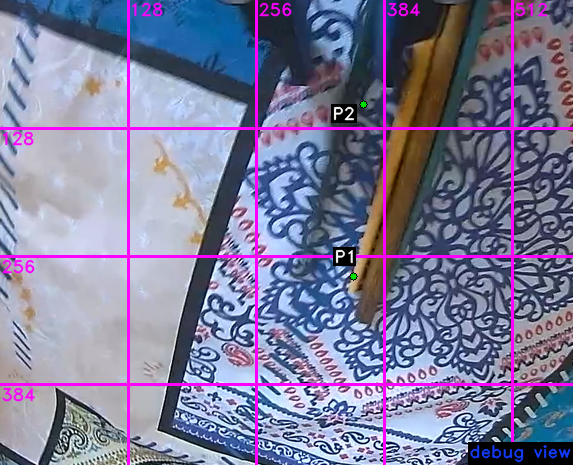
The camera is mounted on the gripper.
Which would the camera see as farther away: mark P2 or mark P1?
Mark P1

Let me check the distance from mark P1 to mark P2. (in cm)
6.4 cm

